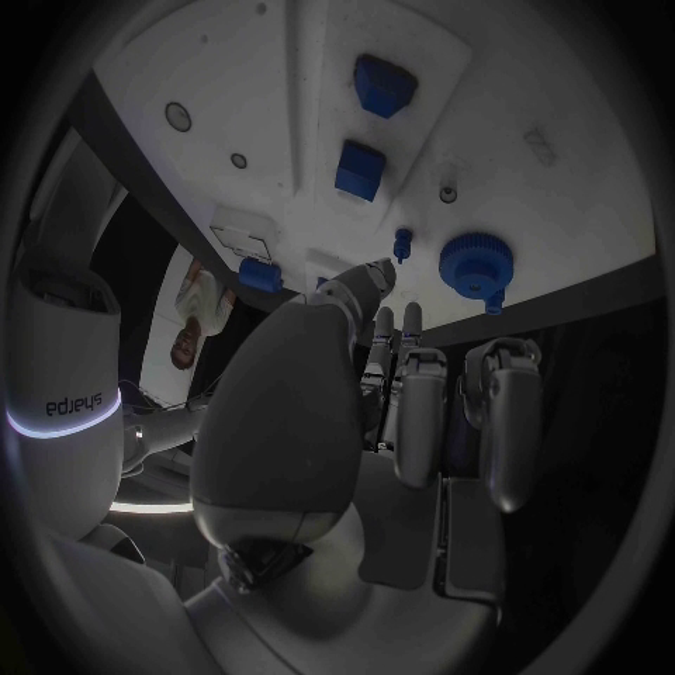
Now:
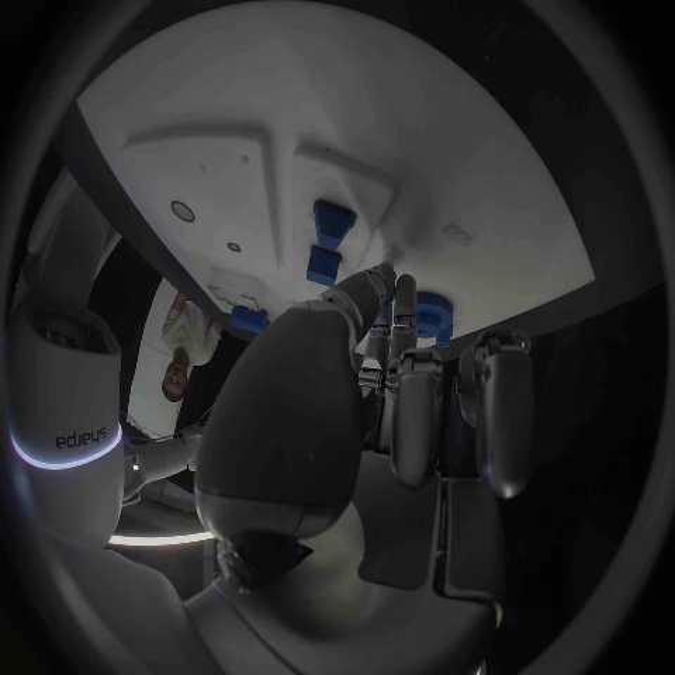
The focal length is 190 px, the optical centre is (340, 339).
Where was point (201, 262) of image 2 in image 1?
[204, 199]
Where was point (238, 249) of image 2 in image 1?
[244, 164]
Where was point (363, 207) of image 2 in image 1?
[428, 71]
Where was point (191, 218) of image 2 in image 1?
[188, 125]
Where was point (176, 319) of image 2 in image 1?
[189, 289]
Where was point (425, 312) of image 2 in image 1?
[482, 261]
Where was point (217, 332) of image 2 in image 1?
[229, 302]
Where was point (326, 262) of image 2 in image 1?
[364, 166]
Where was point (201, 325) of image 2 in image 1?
[214, 294]
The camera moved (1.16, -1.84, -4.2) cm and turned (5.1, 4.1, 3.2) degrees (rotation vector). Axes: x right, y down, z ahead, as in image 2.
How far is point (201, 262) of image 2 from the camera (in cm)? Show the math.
Match in image 1: (204, 199)
Lens distortion: too large to triangulate
Depth by eye: about 18.3 cm
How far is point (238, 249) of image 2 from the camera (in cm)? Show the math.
Match in image 1: (244, 164)
Lens distortion: too large to triangulate
Depth by eye: about 13.8 cm
